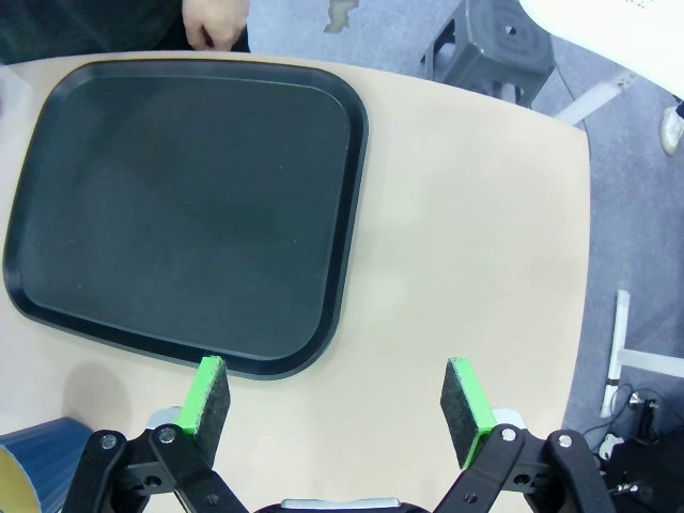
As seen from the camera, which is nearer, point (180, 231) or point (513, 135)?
point (180, 231)

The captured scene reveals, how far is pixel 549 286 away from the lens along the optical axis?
0.324 meters

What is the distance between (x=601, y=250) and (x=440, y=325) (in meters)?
1.229

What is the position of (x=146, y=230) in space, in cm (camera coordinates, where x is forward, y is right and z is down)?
(30.4, -16.9, -3.1)

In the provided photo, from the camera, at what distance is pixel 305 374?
307 mm

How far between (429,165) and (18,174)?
1.398ft

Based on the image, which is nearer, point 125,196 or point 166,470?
point 166,470

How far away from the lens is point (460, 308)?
31.7cm

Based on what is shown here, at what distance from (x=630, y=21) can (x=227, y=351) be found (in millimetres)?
672

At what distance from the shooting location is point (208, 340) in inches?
11.87

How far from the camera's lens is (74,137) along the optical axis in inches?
11.98

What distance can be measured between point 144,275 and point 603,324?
143.8 centimetres

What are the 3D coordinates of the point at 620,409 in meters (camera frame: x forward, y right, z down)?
(1.165, 1.096, 0.565)

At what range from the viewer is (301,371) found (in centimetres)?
29.3

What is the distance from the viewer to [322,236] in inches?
12.26

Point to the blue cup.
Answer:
[33, 460]

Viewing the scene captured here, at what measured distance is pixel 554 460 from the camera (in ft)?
0.254
